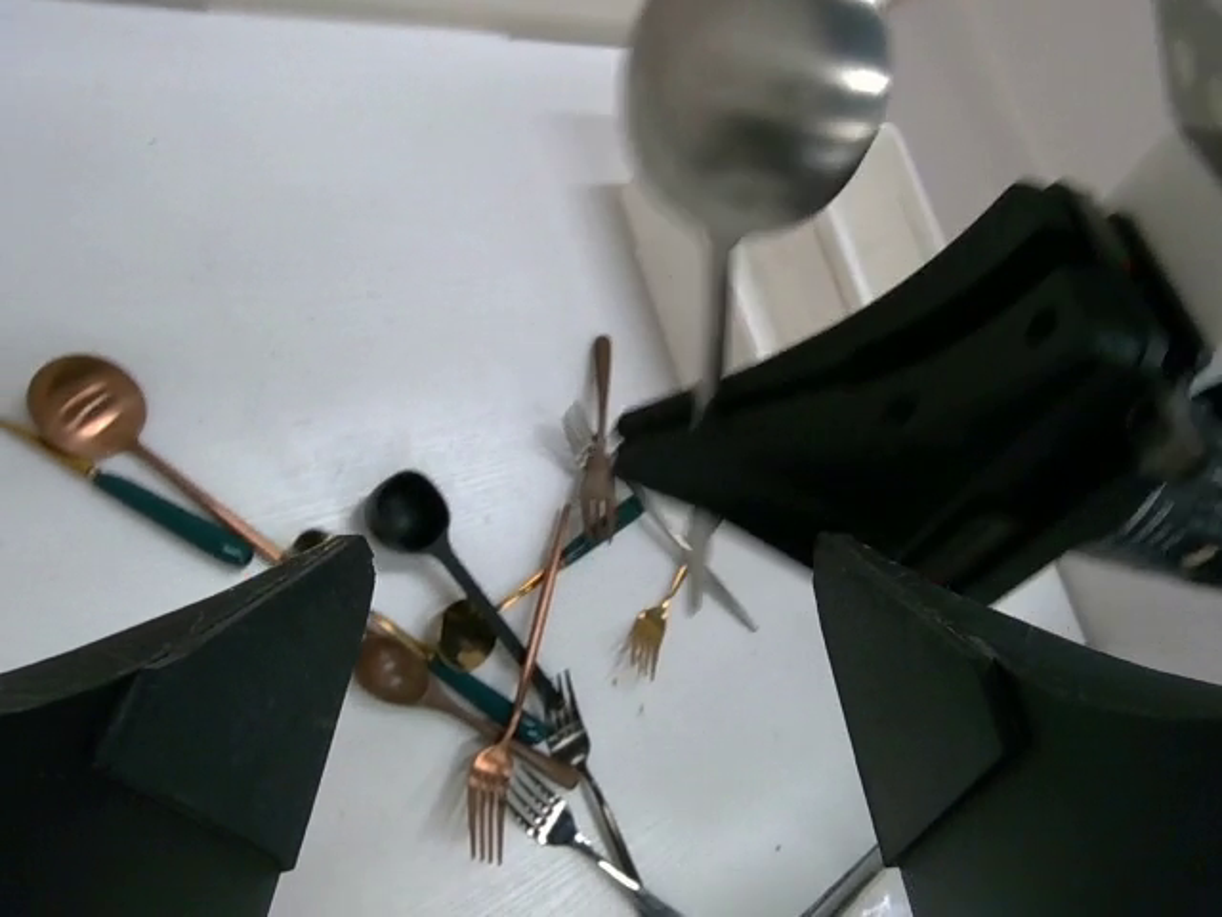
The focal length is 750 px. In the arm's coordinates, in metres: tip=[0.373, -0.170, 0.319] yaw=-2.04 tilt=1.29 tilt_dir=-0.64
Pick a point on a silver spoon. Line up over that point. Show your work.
Silver spoon: at (757, 96)
Spot straight below the gripper: (312, 673)
Gap right in the image ≈ -0.001 m
Gap up in the image ≈ 0.064 m
Image right, in the arm's axes = (cos(yaw), sin(yaw)) = (cos(-2.04), sin(-2.04)) = (-0.452, -0.892)
Image up, in the arm's axes = (-sin(yaw), cos(yaw)) = (0.892, -0.452)
Move = gap right × image right + gap up × image up = -0.001 × (-0.452, -0.892) + 0.064 × (0.892, -0.452) = (0.058, -0.028) m
New position = tip + move = (0.373, -0.170) + (0.058, -0.028) = (0.431, -0.198) m
Length of the move = √(0.058² + (-0.028)²) = 0.064 m
Lined up before the move (within 0.02 m)? 0.064 ≥ 0.02, so no
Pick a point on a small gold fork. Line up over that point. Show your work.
Small gold fork: at (646, 631)
Spot straight below the gripper: (312, 673)
Gap right in the image ≈ 0.213 m
Gap up in the image ≈ 0.037 m
Image right, in the arm's axes = (cos(yaw), sin(yaw)) = (cos(-2.04), sin(-2.04)) = (-0.452, -0.892)
Image up, in the arm's axes = (-sin(yaw), cos(yaw)) = (0.892, -0.452)
Move = gap right × image right + gap up × image up = 0.213 × (-0.452, -0.892) + 0.037 × (0.892, -0.452) = (-0.063, -0.207) m
New position = tip + move = (0.373, -0.170) + (-0.063, -0.207) = (0.310, -0.377) m
Length of the move = √((-0.063)² + (-0.207)²) = 0.216 m
Lined up before the move (within 0.02 m)? 0.216 ≥ 0.02, so no
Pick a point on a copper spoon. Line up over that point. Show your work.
Copper spoon: at (86, 405)
Spot straight below the gripper: (312, 673)
Gap right in the image ≈ -0.124 m
Gap up in the image ≈ 0.116 m
Image right, in the arm's axes = (cos(yaw), sin(yaw)) = (cos(-2.04), sin(-2.04)) = (-0.452, -0.892)
Image up, in the arm's axes = (-sin(yaw), cos(yaw)) = (0.892, -0.452)
Move = gap right × image right + gap up × image up = -0.124 × (-0.452, -0.892) + 0.116 × (0.892, -0.452) = (0.160, 0.058) m
New position = tip + move = (0.373, -0.170) + (0.160, 0.058) = (0.533, -0.112) m
Length of the move = √(0.160² + 0.058²) = 0.170 m
Lined up before the move (within 0.02 m)? 0.170 ≥ 0.02, so no
